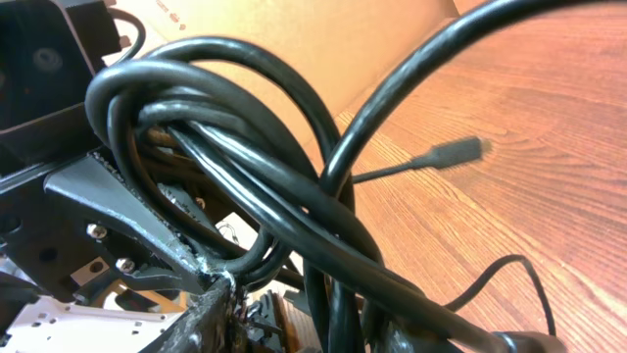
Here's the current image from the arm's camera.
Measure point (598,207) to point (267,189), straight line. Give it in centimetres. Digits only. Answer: 43.7
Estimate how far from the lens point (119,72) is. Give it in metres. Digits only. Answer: 0.080
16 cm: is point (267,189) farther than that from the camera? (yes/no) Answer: No
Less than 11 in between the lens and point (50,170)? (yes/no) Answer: Yes
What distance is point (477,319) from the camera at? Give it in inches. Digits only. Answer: 14.3
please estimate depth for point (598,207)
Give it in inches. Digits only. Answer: 14.0
